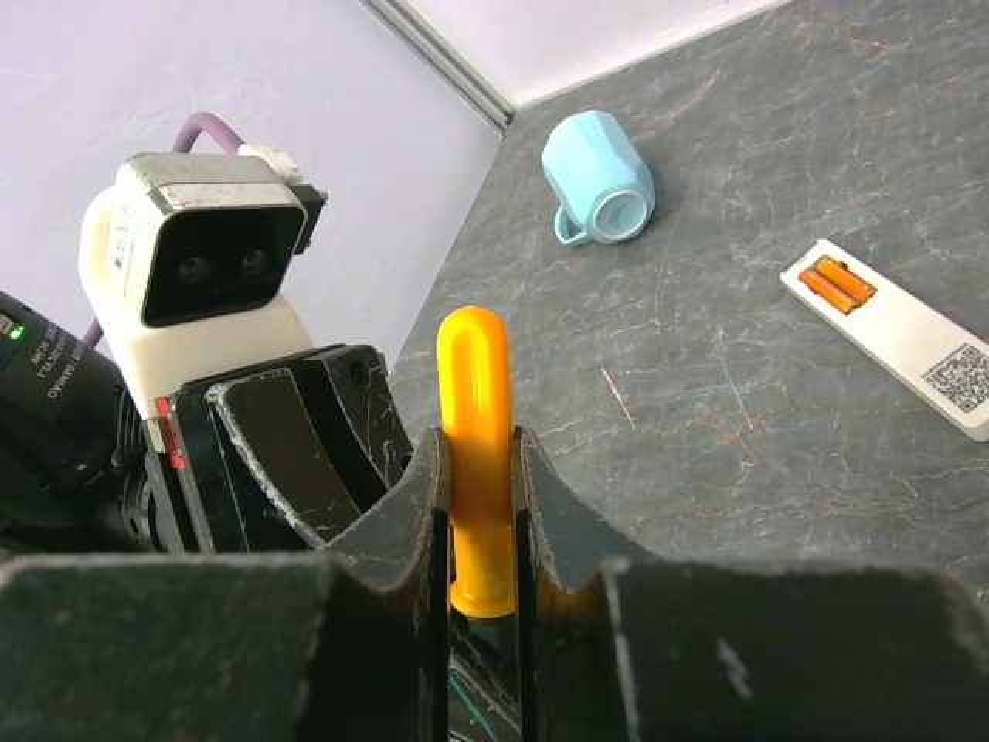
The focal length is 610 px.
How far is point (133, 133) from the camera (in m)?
0.636
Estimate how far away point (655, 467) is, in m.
0.412
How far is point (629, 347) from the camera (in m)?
0.481
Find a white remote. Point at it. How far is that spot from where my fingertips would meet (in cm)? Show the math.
Where the fingertips would meet: pixel (482, 446), depth ≈ 14.9 cm
White remote: pixel (915, 343), depth ≈ 30.6 cm
Forward = object depth - fingertip depth = 30.6 - 14.9 = 15.7 cm
Right of the fingertips ≈ 21.9 cm
Down from the fingertips ≈ -3.3 cm
Straight-line distance = sqrt(forward^2 + right^2 + down^2) = sqrt(15.7^2 + 21.9^2 + (-3.3)^2) = 27.1 cm
